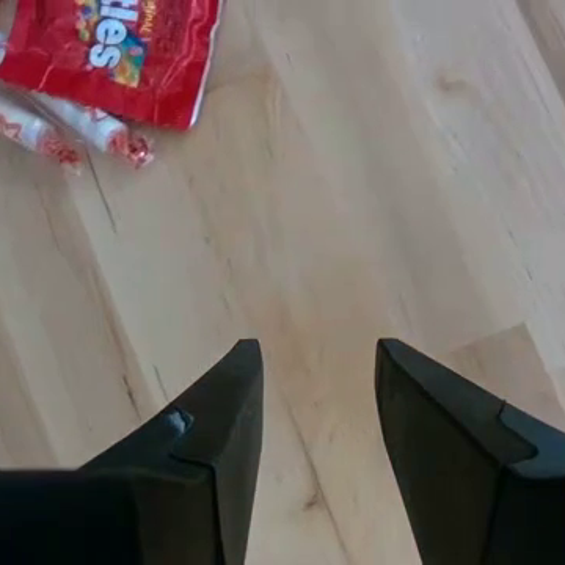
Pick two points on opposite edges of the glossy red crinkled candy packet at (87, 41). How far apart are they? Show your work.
Physical size ≈ 7.0 cm
Edges: (15, 26), (207, 67)
Apparent size = sqrt((207 - 15)^2 + (67 - 26)^2) = 196 px
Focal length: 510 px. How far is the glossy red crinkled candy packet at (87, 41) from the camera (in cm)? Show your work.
Depth = focal length * physical size / apparent size = 510 * 7.0 / 196 = 18.2 cm
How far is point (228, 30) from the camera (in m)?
0.189
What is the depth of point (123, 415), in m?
0.189
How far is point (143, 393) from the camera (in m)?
0.188
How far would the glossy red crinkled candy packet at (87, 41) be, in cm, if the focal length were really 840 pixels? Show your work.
Depth = focal length * physical size / apparent size = 840 * 7.0 / 196 = 30.0 cm
